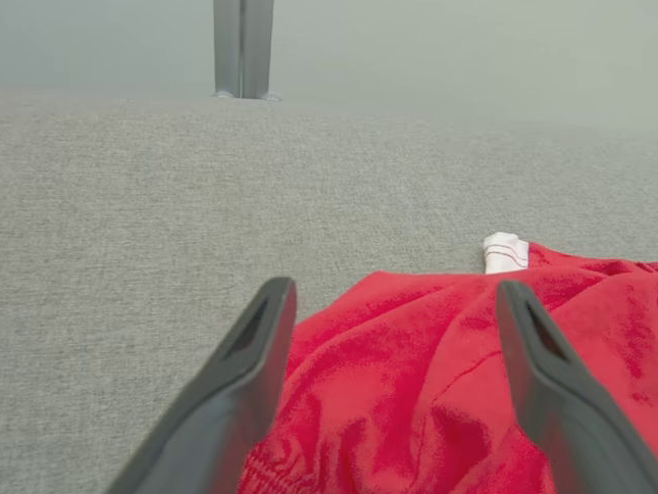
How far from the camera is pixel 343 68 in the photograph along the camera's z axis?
755mm

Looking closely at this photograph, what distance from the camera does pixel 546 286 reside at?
0.202 metres

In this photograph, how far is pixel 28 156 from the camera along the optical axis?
0.293 meters

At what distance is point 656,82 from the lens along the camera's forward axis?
0.904m

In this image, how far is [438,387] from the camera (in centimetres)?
14.9

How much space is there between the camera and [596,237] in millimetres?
304

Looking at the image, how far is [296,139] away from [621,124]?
2.836ft

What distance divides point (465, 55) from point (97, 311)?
0.730 m

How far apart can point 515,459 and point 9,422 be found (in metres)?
0.162

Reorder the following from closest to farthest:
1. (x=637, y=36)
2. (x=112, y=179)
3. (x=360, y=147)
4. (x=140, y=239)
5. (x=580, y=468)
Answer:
1. (x=580, y=468)
2. (x=140, y=239)
3. (x=112, y=179)
4. (x=360, y=147)
5. (x=637, y=36)

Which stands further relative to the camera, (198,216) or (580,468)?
(198,216)

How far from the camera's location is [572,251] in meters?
0.286

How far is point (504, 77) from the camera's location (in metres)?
0.822

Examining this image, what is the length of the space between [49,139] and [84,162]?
0.039 meters

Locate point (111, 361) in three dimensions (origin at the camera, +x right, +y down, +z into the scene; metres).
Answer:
(-0.081, 0.043, 0.194)

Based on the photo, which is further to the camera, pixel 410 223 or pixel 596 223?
pixel 596 223

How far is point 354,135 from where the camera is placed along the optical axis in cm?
37.9

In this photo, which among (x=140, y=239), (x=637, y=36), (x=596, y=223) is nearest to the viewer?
(x=140, y=239)

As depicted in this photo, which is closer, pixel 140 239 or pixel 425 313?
pixel 425 313

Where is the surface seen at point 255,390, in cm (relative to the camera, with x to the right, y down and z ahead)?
(-1.2, 2.3, 8.2)

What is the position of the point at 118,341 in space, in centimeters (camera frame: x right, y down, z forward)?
(-8.1, 3.7, 20.1)

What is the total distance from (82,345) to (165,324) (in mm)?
31

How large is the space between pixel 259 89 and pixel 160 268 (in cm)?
56.4
